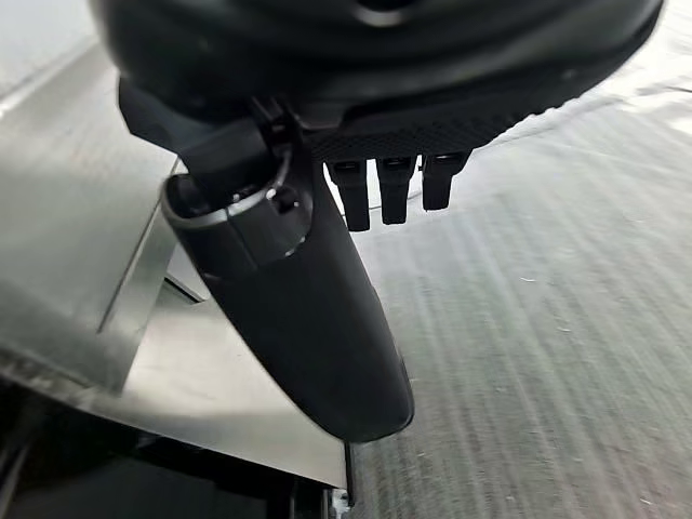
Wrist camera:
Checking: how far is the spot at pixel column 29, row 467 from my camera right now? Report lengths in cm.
6.8 cm
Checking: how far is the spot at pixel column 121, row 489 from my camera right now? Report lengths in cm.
8.7 cm
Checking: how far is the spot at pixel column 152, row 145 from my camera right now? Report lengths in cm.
12.4 cm
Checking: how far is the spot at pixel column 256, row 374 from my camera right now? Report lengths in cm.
13.4 cm
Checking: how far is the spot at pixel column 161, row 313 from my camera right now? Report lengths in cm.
10.8 cm
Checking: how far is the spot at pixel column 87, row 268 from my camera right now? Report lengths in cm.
9.0 cm
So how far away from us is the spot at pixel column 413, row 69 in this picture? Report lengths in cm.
5.0 cm
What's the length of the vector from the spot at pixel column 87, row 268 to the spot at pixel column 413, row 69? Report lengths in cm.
9.6 cm
